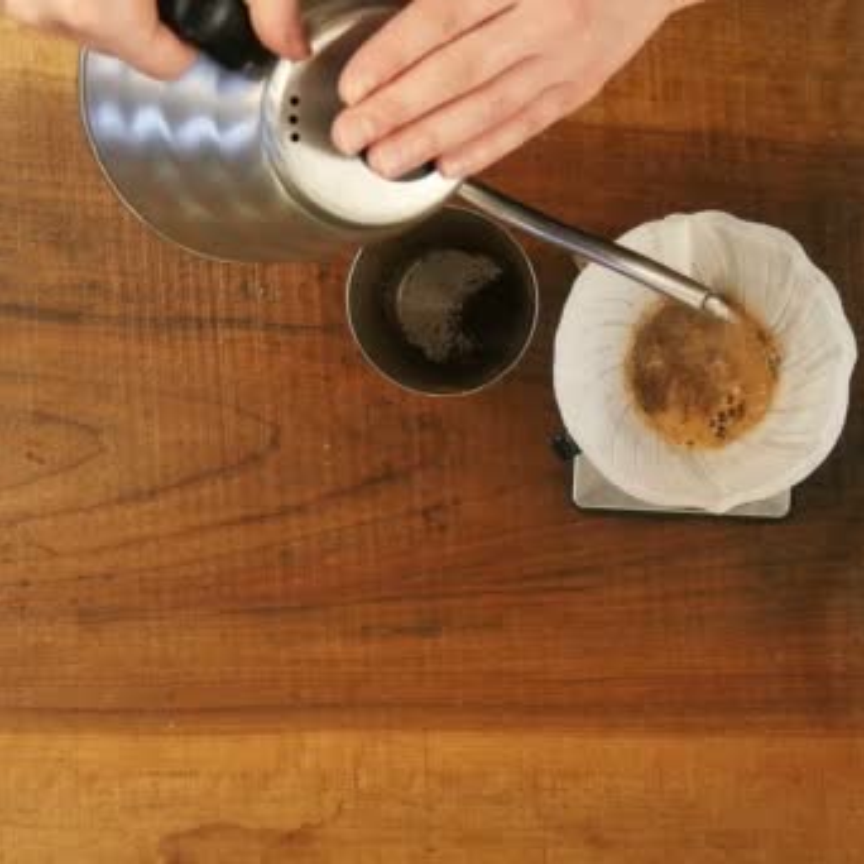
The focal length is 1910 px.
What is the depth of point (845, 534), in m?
0.850
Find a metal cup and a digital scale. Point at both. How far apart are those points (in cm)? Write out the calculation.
Metal cup: pixel (443, 304), depth ≈ 82.7 cm
Digital scale: pixel (622, 501), depth ≈ 83.1 cm
Offset across the image ≈ 11.6 cm
Depth offset = 83.1 - 82.7 = 0.4 cm
Straight-line distance = sqrt(offset across the image^2 + depth offset^2) = sqrt(11.6^2 + 0.4^2) = 11.6 cm
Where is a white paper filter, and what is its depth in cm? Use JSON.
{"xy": [759, 291], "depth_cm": 80.4}
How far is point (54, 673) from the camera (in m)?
0.822
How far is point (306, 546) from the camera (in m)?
0.831
